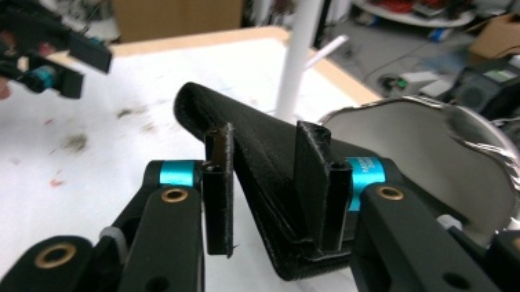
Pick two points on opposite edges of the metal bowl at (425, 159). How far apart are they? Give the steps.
True size ≈ 11.1 cm
Edges: (375, 103), (518, 208)
Size in the image = sqrt((518 - 375)^2 + (208 - 103)^2) = 177 px
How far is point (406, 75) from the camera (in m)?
1.539
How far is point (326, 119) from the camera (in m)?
0.228
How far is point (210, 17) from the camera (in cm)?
179.9
